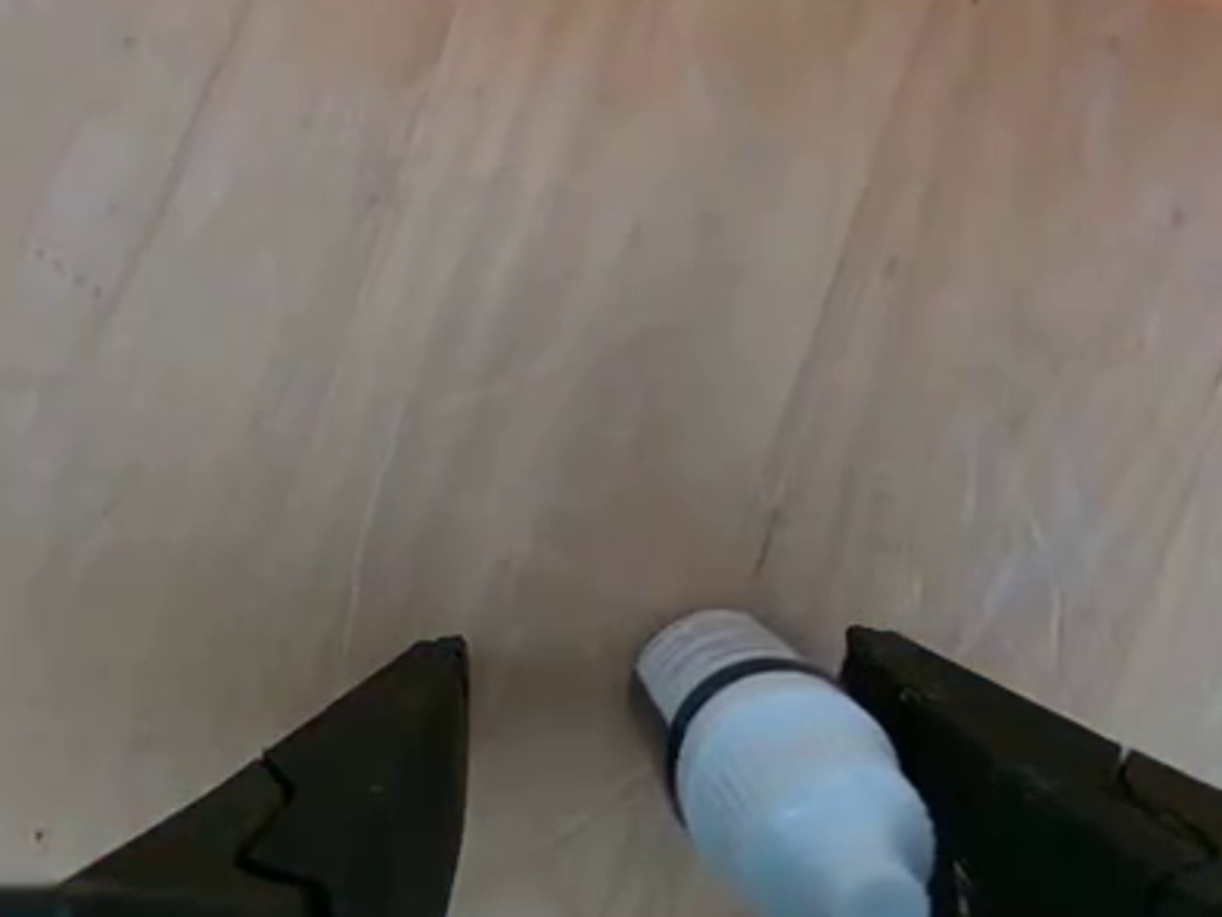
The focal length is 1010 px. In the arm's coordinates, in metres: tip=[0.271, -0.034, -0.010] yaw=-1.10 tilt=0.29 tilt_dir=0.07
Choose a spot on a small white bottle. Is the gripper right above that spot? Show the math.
Small white bottle: pixel (778, 784)
Where the gripper would land: (645, 658)
Offset right in the image ≈ 0.004 m
Offset up in the image ≈ -0.002 m
Image right, in the arm's axes = (cos(yaw), sin(yaw)) = (cos(-1.10), sin(-1.10)) = (0.454, -0.891)
Image up, in the arm's axes = (-sin(yaw), cos(yaw)) = (0.891, 0.454)
Move = offset right × image right + offset up × image up = 0.004 × (0.454, -0.891) + (-0.002) × (0.891, 0.454) = (0.000, -0.004) m
New position = tip + move = (0.271, -0.034) + (0.000, -0.004) = (0.271, -0.038) m
Length of the move = √(0.000² + (-0.004)²) = 0.004 m
Lined up (within 0.02 m)? 0.004 < 0.02, so yes
